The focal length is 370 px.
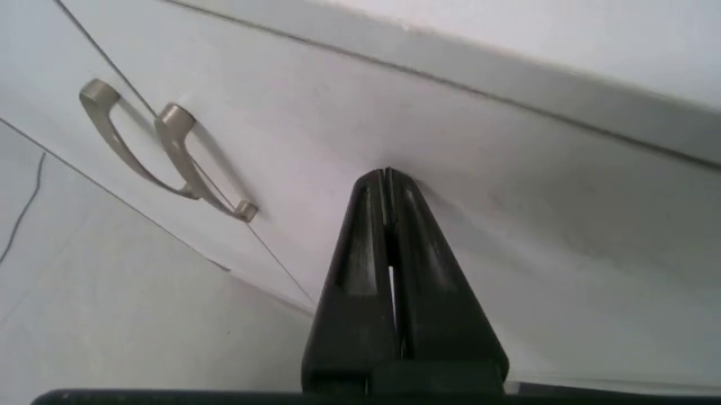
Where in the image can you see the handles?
(115,137)

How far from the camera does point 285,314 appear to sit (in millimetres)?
866

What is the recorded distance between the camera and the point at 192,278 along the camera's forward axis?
0.896m

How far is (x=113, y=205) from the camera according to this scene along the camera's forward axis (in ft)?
3.149

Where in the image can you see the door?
[508,146]
